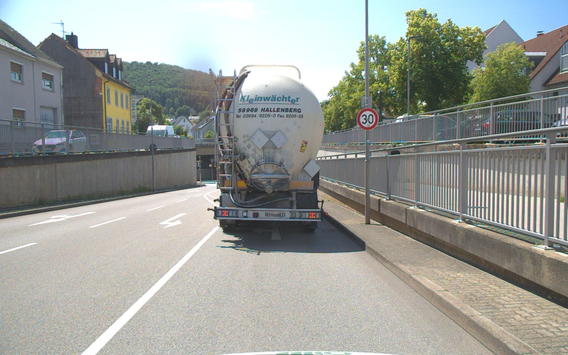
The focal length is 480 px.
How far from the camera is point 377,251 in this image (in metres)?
8.97

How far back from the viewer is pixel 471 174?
7584 millimetres

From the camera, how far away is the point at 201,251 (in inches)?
366

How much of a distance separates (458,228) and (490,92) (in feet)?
139

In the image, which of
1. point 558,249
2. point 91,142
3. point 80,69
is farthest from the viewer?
point 80,69

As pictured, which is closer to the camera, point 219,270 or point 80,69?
point 219,270

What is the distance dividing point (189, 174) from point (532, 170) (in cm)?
5223

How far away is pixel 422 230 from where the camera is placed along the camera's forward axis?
31.7 feet

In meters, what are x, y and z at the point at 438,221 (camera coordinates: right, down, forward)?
(2.67, 0.79, 8.52)

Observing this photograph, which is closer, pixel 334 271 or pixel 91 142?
pixel 334 271

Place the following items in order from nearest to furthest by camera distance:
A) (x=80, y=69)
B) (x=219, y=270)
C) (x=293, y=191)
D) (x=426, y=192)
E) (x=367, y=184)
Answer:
(x=219, y=270), (x=426, y=192), (x=293, y=191), (x=367, y=184), (x=80, y=69)

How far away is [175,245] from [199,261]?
213 cm

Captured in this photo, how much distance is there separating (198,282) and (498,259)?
13.5 feet

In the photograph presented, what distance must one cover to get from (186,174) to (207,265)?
155ft

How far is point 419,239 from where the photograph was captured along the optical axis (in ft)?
32.5

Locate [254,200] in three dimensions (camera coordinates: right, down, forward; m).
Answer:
(-0.77, 0.54, 10.73)

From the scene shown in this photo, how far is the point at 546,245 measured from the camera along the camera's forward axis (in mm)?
5421

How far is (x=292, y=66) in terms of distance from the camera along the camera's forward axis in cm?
1088

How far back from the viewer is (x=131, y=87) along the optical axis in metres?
61.7

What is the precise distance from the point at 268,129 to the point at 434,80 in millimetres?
18936

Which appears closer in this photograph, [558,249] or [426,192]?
[558,249]

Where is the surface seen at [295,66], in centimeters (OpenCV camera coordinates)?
(17, -236, 1088)

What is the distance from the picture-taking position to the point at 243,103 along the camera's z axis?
10.2 metres
